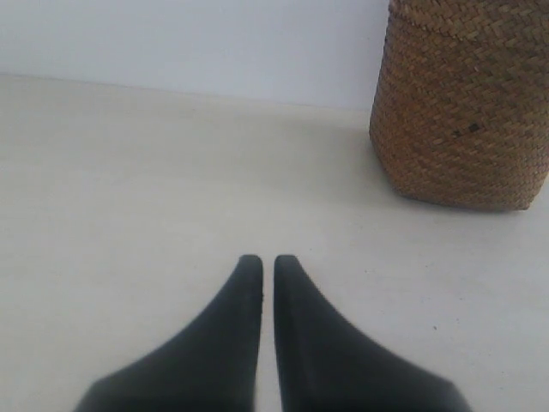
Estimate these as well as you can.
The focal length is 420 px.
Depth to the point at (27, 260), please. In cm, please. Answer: 35.5cm
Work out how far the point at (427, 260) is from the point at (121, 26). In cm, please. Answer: 52.2cm
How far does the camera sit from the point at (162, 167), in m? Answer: 0.488m
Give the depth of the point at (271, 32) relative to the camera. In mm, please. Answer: 618mm
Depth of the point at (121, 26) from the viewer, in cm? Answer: 61.6cm
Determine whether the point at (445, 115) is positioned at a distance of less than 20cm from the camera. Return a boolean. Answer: False
